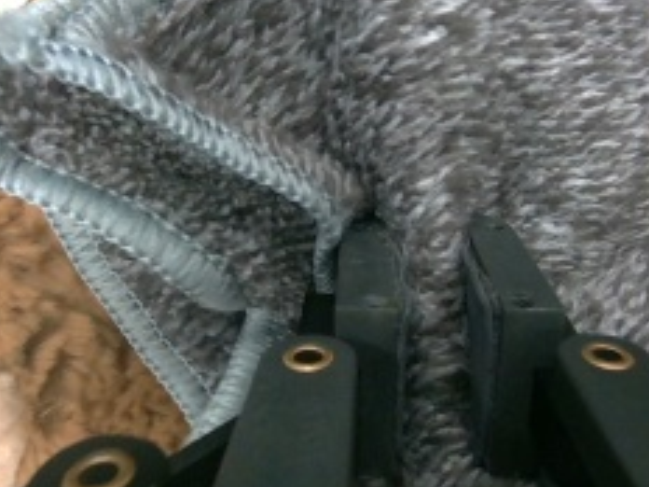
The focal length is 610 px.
What depth does the camera see the spot at pixel (314, 158) at? roughly 10.6 centimetres
Give me the range from the camera to the grey cloth seen at (404, 65). roughly 9.8 centimetres
Tell me the distance from the viewpoint to the spot at pixel (379, 239). roughly 9.7 centimetres
Can you estimate how far the spot at pixel (62, 127) is from the grey cloth seen at (404, 65)? roughly 5.6 centimetres
From the camera, how far is the spot at pixel (454, 284)? roughly 9.4 centimetres
Please tell me whether the spot at pixel (415, 354) or the spot at pixel (351, 356) is farther from the camera. the spot at pixel (415, 354)
How far would I have to move to get from the spot at pixel (107, 127) to the spot at pixel (351, 356) in a straight line? roughly 5.7 centimetres
Work out how far the spot at pixel (62, 127) is from the camera's viewpoint. roughly 9.9 centimetres
